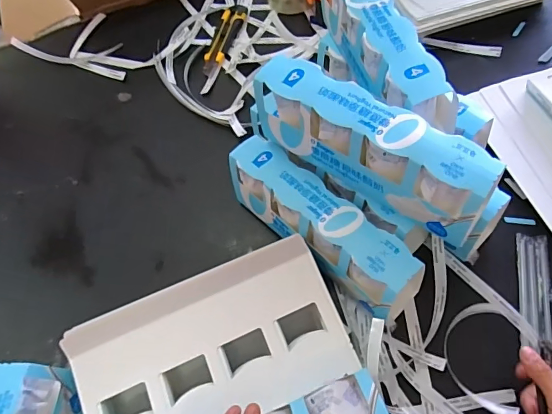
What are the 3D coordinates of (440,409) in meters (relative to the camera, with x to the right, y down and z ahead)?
(0.181, 0.223, 0.447)

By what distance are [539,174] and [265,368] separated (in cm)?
42.9

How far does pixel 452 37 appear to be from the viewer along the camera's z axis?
713mm

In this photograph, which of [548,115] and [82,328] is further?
[548,115]

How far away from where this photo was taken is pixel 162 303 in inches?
19.26

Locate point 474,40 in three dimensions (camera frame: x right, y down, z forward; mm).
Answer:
(338, -283, 698)

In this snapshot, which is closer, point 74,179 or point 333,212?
point 333,212

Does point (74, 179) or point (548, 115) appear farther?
point (74, 179)

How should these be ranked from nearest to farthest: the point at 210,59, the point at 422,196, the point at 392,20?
the point at 422,196 → the point at 392,20 → the point at 210,59

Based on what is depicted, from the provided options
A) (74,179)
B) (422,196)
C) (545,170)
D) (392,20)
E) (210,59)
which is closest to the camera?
(422,196)

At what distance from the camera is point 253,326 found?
1.558 feet

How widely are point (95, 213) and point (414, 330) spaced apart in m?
0.47

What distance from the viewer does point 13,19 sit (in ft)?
3.23

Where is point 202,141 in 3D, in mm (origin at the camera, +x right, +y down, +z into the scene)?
(-109, -101, 694)

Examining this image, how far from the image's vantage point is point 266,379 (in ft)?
1.42

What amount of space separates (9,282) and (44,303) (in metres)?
0.07

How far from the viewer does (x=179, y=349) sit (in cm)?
47.3

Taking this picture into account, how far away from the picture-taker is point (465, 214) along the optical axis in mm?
372

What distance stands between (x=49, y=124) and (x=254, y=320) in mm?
512

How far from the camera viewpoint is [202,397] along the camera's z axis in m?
0.45

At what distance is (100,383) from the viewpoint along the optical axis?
47.0cm

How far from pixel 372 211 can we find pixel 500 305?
0.635ft

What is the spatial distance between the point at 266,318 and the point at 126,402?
0.603 feet
